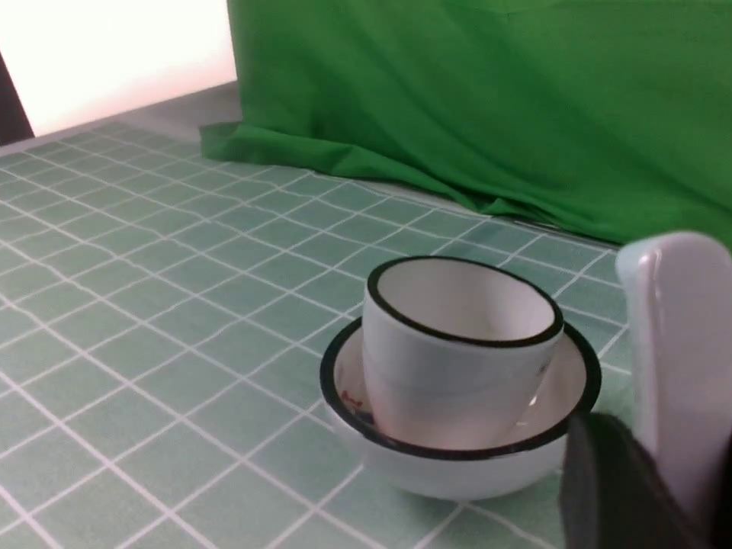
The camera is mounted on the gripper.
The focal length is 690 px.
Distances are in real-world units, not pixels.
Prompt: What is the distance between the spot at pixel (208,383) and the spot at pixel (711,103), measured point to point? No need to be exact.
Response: 33 cm

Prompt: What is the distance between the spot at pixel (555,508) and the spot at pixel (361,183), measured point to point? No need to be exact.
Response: 37 cm

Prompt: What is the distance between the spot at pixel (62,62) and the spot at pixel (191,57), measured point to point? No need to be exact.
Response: 33 cm

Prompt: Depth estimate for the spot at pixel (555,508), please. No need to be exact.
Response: 27 cm

